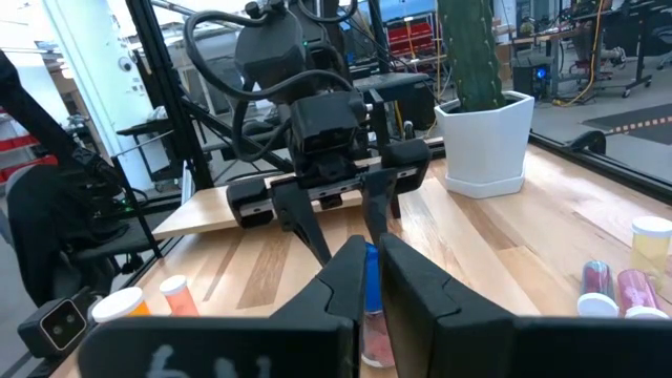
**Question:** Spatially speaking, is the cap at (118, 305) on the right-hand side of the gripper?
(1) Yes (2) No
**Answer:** 2

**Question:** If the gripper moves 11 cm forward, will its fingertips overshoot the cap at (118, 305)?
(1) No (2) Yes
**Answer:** 1

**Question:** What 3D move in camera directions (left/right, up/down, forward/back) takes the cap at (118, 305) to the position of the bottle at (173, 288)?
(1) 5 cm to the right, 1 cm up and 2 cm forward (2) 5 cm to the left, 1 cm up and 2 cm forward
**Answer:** 1

